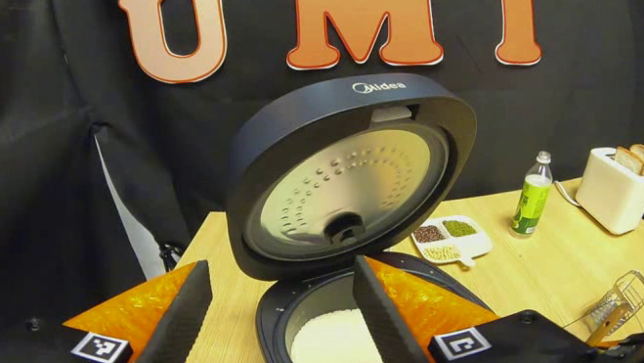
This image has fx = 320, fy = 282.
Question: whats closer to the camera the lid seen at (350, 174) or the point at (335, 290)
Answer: lid seen at (350, 174)

